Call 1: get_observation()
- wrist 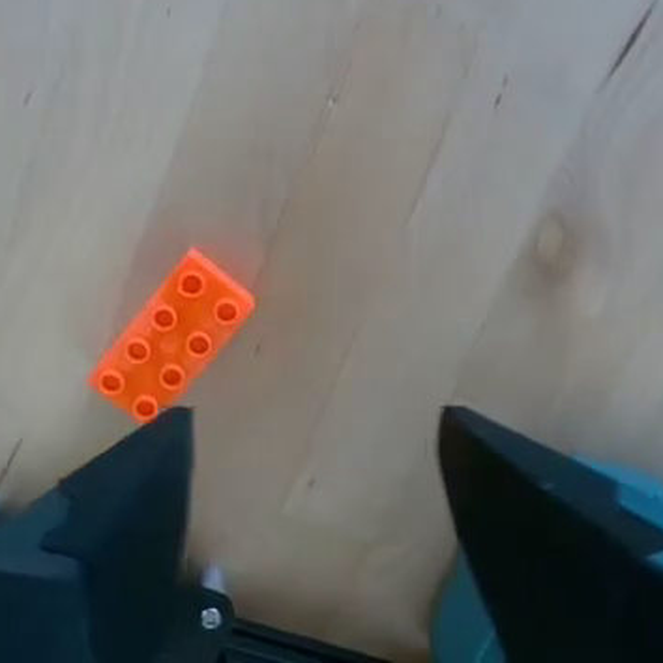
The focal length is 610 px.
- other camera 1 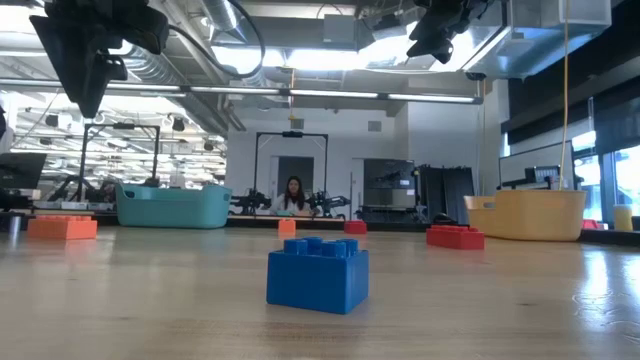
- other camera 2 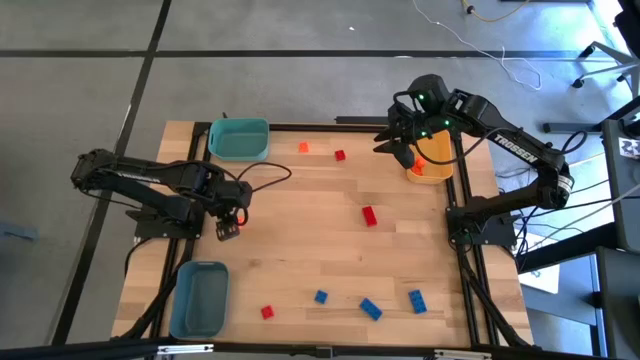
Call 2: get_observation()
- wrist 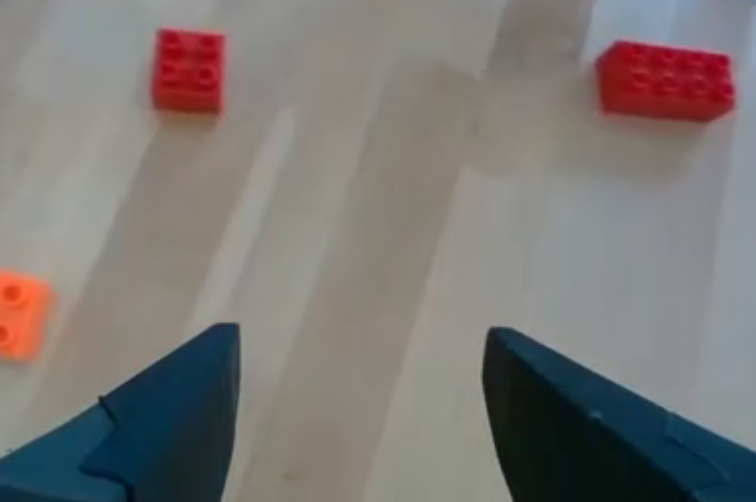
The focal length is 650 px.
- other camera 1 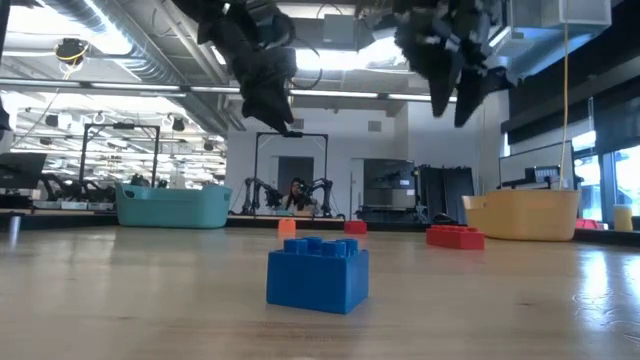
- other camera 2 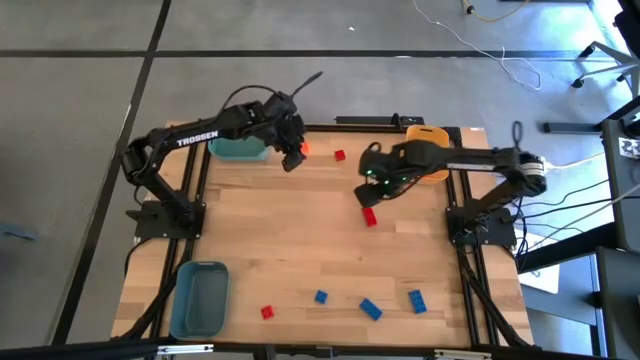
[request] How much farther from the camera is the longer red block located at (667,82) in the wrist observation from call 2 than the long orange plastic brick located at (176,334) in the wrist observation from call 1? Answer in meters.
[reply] 0.103
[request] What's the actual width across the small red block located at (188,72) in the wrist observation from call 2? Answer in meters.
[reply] 0.032
